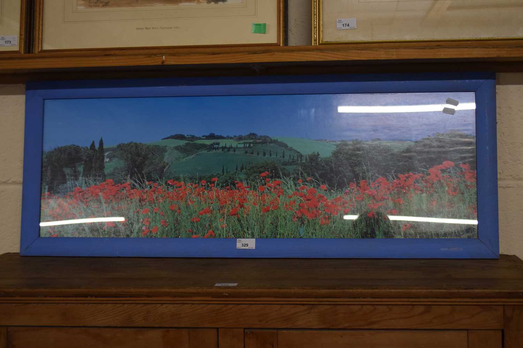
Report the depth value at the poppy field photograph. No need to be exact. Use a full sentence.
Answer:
The distance between the lens and the poppy field photograph is 0.98 m.
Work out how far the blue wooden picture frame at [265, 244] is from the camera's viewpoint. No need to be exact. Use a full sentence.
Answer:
The blue wooden picture frame at [265, 244] sits 0.96 m from the camera.
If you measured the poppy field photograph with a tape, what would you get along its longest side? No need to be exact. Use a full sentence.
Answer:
The estimate for the length of the poppy field photograph is 0.94 m.
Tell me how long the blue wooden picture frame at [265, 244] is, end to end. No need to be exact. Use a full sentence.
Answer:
Tip to tip, the blue wooden picture frame at [265, 244] measures about 1.02 m.
